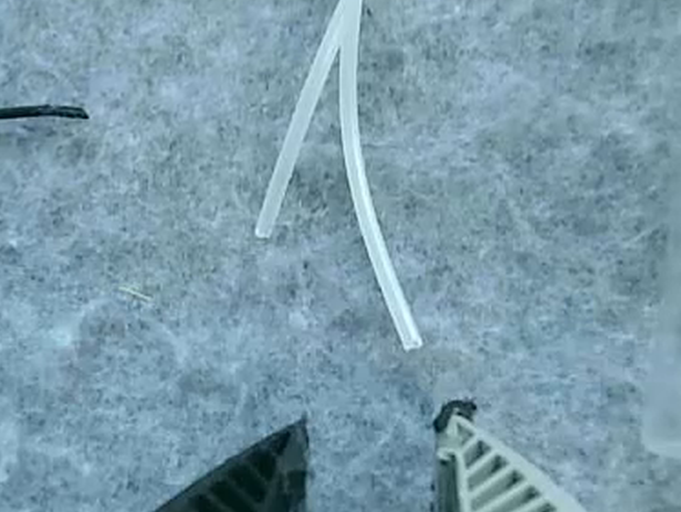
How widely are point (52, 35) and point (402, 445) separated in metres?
0.099

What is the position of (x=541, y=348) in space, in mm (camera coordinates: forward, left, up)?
(134, -33, -15)

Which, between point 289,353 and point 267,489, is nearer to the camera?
point 267,489

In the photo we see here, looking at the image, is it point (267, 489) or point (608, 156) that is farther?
point (608, 156)

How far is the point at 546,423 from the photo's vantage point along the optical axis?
13.2 cm

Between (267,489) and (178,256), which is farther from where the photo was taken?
(178,256)

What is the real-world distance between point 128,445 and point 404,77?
0.261ft

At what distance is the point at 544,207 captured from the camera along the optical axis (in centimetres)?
13.7

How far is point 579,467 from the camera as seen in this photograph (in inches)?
5.10

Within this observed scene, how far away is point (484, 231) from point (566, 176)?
0.052 ft

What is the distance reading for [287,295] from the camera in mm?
142

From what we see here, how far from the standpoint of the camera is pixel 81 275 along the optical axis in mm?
148

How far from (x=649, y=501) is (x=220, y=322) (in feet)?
0.249

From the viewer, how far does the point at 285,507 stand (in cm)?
12.0

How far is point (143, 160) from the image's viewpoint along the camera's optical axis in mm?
150

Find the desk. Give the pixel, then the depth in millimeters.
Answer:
(22, 344), 148 millimeters

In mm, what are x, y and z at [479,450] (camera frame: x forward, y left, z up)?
(122, -21, -29)

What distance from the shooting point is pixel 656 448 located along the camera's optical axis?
12.8cm
